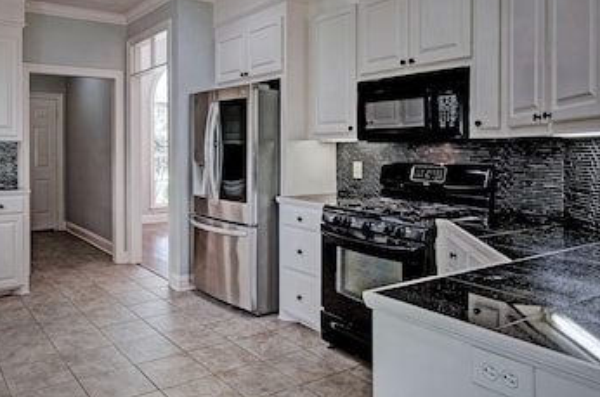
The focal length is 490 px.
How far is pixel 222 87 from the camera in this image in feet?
13.3

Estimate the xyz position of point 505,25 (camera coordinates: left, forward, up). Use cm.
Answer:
(-101, 263, 89)

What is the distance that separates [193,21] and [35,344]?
9.30 ft

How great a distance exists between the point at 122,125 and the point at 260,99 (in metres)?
2.02

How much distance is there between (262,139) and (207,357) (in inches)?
59.9

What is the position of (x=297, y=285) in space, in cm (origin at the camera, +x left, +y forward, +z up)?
(5, 360, -59)

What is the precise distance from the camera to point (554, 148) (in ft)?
9.12

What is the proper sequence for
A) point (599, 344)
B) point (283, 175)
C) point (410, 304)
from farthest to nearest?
1. point (283, 175)
2. point (410, 304)
3. point (599, 344)

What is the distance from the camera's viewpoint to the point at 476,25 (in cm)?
277

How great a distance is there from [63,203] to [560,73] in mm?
6493

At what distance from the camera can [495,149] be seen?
3.05 m

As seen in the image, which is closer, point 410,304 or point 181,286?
point 410,304

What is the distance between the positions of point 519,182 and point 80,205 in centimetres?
530

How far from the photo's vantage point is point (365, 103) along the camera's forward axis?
10.9 ft

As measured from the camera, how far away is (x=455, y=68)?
9.48 feet

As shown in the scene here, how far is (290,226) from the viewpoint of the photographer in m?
3.58

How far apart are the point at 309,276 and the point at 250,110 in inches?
48.6

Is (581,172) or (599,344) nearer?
(599,344)

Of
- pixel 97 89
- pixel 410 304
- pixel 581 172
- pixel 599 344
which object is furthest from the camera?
pixel 97 89

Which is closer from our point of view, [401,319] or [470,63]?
[401,319]

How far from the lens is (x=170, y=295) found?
4.16 meters

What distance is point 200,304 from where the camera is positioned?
157 inches

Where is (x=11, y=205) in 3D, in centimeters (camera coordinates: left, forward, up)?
(246, 387, -7)
